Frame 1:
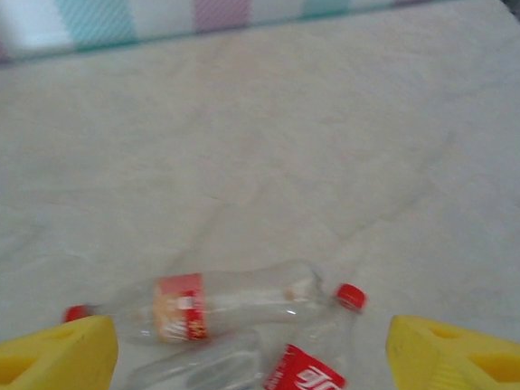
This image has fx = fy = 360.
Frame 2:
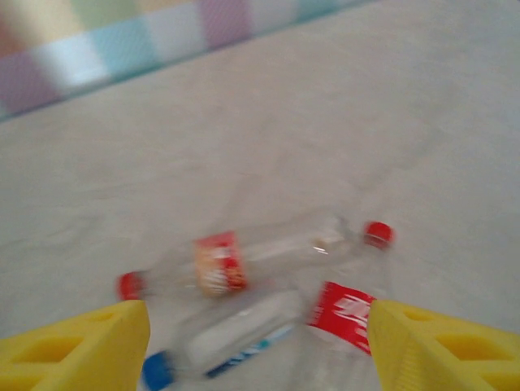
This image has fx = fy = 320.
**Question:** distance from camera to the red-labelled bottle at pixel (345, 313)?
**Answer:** 27.5 cm

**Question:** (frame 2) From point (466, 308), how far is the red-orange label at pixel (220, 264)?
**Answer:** 25.8 cm

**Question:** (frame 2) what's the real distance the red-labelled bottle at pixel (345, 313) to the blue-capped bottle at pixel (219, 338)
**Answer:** 11.2 cm

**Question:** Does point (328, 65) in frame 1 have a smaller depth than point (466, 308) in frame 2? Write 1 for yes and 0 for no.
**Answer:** 0

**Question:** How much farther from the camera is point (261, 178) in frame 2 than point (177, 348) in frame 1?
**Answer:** 6.9 cm

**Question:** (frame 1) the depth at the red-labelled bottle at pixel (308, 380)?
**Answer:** 30.1 cm

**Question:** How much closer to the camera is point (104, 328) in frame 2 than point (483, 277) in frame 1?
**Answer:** 35.4 cm

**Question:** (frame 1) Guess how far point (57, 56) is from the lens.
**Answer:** 49.2 cm

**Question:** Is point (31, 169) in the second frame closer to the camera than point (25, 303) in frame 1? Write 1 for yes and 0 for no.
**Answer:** 0

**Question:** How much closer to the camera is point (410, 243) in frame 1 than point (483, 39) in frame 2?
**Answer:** 9.4 cm

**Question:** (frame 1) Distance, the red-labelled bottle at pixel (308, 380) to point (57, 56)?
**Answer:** 51.9 cm

